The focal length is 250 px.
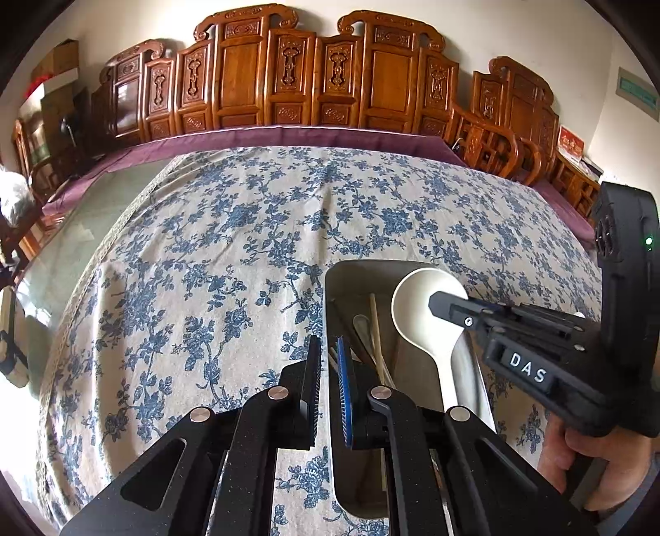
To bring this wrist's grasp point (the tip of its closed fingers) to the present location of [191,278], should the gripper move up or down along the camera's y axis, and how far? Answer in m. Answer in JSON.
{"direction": "up", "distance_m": 0.037}

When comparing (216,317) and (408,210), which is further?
(408,210)

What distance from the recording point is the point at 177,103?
868mm

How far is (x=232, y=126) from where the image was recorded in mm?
990

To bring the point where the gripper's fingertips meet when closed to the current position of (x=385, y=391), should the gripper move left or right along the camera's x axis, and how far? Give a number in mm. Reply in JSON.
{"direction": "right", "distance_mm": 19}

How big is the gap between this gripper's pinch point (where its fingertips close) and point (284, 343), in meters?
0.110

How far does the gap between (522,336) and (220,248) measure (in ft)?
1.053

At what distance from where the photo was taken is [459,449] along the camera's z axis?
50 mm

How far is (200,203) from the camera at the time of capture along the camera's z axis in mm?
366

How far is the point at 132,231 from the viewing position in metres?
0.318

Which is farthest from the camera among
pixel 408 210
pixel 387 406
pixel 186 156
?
pixel 186 156

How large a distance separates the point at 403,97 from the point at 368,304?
1146mm

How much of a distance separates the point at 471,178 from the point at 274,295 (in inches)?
21.70

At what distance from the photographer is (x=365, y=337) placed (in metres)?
0.237

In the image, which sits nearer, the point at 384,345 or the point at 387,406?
the point at 387,406

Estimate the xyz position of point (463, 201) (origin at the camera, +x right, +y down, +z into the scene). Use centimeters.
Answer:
(26.5, -15.8, 43.6)

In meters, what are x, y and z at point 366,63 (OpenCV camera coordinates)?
(0.164, -0.983, 0.827)

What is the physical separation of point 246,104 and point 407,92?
2.468ft

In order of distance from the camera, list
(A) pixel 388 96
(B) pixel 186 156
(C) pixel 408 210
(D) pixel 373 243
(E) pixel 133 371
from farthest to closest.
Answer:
(A) pixel 388 96
(B) pixel 186 156
(C) pixel 408 210
(D) pixel 373 243
(E) pixel 133 371

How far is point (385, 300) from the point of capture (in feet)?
0.866

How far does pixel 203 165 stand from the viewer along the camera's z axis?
0.444 meters

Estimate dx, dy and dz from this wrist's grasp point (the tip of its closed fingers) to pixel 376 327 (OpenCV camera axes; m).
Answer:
(0.046, 0.012, 0.113)

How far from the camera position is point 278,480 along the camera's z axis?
150 mm

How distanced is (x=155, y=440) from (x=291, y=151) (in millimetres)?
566

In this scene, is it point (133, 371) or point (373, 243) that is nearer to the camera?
point (133, 371)

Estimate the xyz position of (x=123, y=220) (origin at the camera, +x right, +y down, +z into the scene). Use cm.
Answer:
(-37.1, -10.8, 33.4)

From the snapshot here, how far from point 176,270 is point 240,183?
0.695ft
